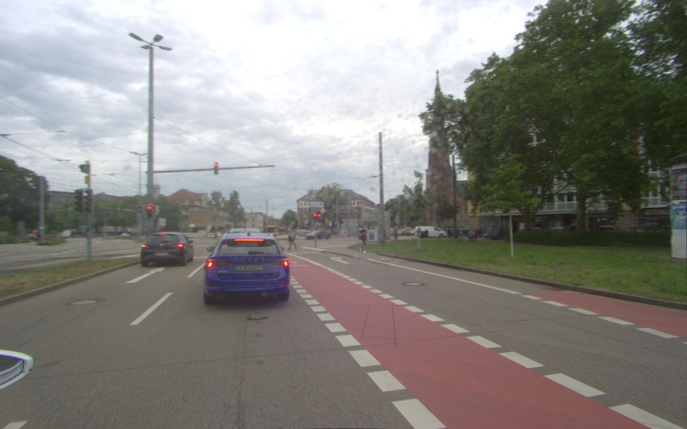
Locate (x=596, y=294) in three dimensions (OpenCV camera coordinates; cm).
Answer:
(613, 173, 854)

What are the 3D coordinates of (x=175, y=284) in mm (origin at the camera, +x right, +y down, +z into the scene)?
(-4683, 1696, 9782)

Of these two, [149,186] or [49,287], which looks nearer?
[49,287]

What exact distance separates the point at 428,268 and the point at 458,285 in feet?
15.3

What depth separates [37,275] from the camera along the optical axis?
10.8 m

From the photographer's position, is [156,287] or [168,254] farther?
[168,254]

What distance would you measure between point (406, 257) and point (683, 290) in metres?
11.6

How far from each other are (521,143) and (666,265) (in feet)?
67.9

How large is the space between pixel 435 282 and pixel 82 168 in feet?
56.0

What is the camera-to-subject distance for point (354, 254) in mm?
22737

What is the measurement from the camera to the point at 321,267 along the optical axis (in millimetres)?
14449

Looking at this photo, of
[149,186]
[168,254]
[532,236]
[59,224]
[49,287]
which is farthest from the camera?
[59,224]

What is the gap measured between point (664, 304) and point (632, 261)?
34.7ft

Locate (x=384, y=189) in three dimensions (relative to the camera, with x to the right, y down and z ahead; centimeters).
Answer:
(376, -287, 3303)

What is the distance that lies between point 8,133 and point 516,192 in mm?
22615

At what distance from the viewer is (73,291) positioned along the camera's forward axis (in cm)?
868

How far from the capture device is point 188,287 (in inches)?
364

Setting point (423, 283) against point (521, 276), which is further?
point (521, 276)

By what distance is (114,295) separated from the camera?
8.10 m

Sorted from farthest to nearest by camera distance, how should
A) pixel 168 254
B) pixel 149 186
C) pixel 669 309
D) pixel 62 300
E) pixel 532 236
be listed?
pixel 532 236
pixel 149 186
pixel 168 254
pixel 62 300
pixel 669 309

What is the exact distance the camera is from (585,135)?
22.7 meters

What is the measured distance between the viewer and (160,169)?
27.1 meters

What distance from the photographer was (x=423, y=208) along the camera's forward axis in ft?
84.5
